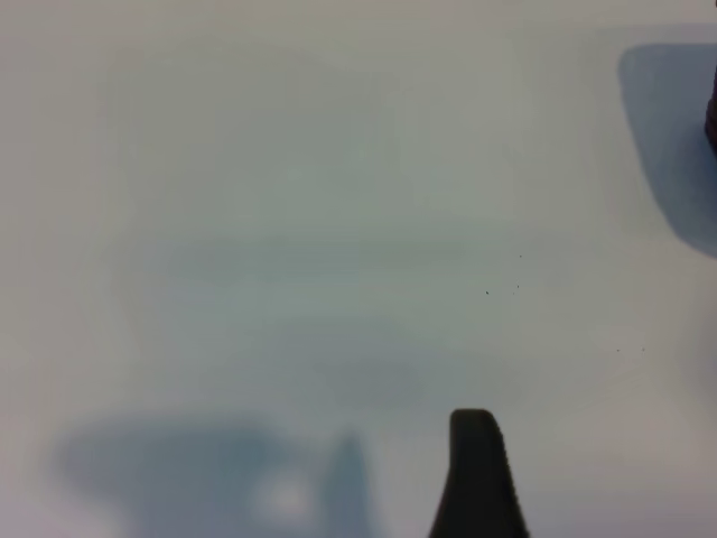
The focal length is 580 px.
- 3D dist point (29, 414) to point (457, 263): 0.249 m
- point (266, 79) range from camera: 0.405 m
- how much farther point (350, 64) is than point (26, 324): 0.085 m
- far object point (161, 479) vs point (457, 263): point (457, 263)
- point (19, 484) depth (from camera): 0.291 m
